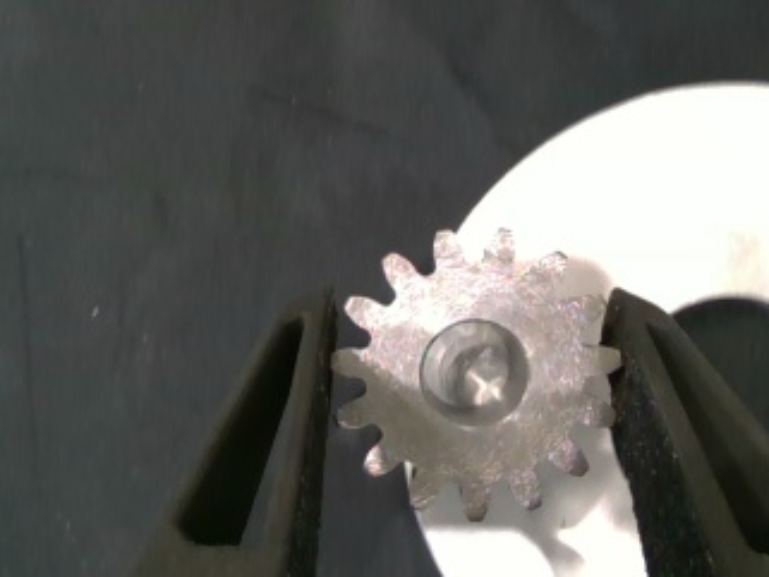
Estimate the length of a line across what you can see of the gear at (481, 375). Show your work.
Actual size: about 3.8 cm
Edges: (341, 375), (604, 375)
Size in the image = 604 - 341 = 263 px
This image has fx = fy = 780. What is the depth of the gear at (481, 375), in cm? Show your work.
Distance from the camera = focal length * actual size / size in the image = 780 * 3.8 / 263 = 11.3 cm
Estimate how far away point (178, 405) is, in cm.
17.3
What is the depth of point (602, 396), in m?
0.112
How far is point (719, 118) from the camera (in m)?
0.164
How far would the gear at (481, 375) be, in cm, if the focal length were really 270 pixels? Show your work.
Distance from the camera = focal length * actual size / size in the image = 270 * 3.8 / 263 = 3.9 cm
